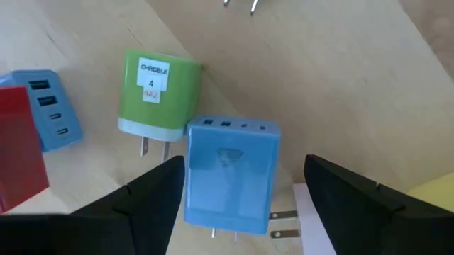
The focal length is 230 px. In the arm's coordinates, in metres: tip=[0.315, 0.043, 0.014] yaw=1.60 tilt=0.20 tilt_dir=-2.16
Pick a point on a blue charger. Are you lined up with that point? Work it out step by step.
Blue charger: at (230, 173)
Going straight down, the gripper lands at: (249, 166)
Error right in the picture ≈ -0.008 m
Error up in the picture ≈ -0.002 m
Picture right, in the arm's axes = (cos(yaw), sin(yaw)) = (cos(1.60), sin(1.60)) = (-0.029, 1.000)
Picture up, in the arm's axes = (-sin(yaw), cos(yaw)) = (-1.000, -0.029)
Move = error right · picture right + error up · picture up = -0.008 · (-0.029, 1.000) + (-0.002) · (-1.000, -0.029) = (0.002, -0.008) m
New position = tip + move = (0.315, 0.043) + (0.002, -0.008) = (0.317, 0.035) m
Length of the move = √(0.002² + (-0.008)²) = 0.008 m
Lined up (within 0.02 m)? 0.008 < 0.02, so yes
